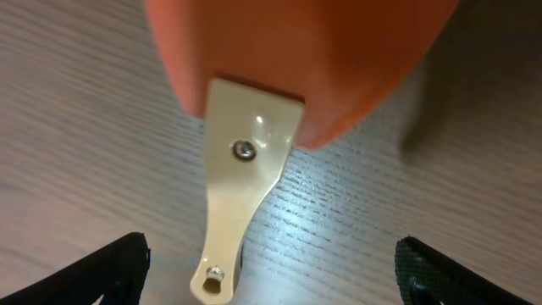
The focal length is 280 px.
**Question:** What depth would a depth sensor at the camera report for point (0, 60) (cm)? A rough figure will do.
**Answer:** About 12 centimeters

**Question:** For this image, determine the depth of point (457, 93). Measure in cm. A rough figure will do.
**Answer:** About 10 centimeters

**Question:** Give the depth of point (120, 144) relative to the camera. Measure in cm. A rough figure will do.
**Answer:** About 13 centimeters

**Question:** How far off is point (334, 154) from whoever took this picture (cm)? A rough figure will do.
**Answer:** About 12 centimeters

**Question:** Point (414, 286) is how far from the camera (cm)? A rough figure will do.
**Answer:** About 8 centimeters

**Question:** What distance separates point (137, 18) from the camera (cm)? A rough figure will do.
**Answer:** About 10 centimeters

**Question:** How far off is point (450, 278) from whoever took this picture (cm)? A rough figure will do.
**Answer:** About 7 centimeters

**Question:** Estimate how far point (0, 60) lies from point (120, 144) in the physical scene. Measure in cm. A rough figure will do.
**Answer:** About 6 centimeters

